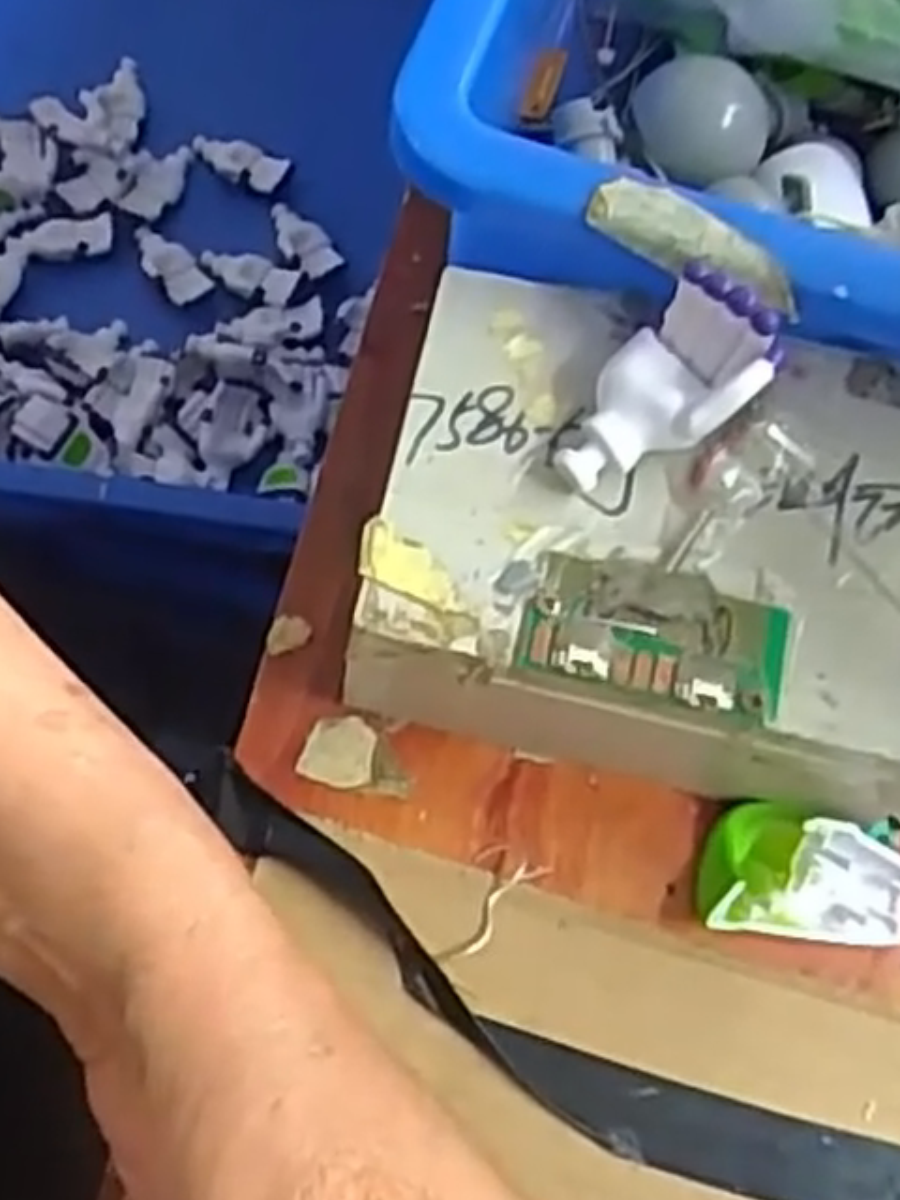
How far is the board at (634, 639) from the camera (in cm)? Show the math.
Endpoints: (523, 603), (782, 668)
Physical size ≈ 5.3 cm
Apparent size = √((782 - 523)² + (668 - 603)²) = 267 px
Focal length ≈ 1340 px
Depth = focal length × physical size / apparent size = 1340 × 5.3 / 267 = 26.6 cm
